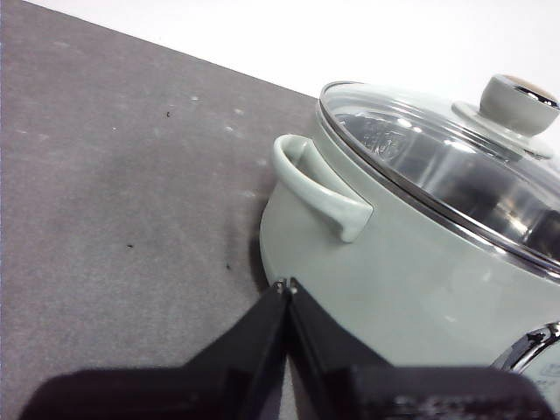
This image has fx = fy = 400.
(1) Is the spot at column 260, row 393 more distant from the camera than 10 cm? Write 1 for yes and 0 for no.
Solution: 0
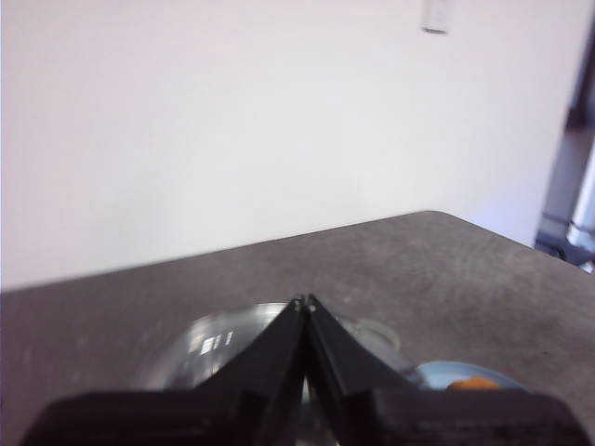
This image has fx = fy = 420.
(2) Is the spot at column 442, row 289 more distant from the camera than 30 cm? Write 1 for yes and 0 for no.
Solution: 1
